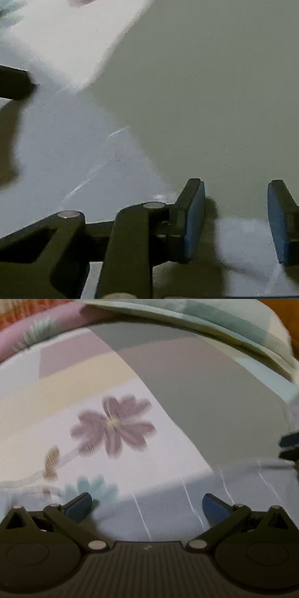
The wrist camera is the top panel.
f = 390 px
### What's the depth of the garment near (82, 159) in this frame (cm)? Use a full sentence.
The distance from the camera to the garment near (82, 159) is 20.8 cm.

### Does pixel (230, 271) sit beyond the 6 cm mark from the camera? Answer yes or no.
yes

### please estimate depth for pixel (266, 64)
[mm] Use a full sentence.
Looking through the camera, pixel (266, 64) is about 201 mm away.

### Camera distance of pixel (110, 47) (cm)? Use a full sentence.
Seen from the camera, pixel (110, 47) lies at a depth of 23.9 cm.

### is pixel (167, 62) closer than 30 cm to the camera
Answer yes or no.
yes

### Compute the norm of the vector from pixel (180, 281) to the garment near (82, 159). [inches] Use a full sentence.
Pixel (180, 281) and the garment near (82, 159) sit about 3.4 in from each other.

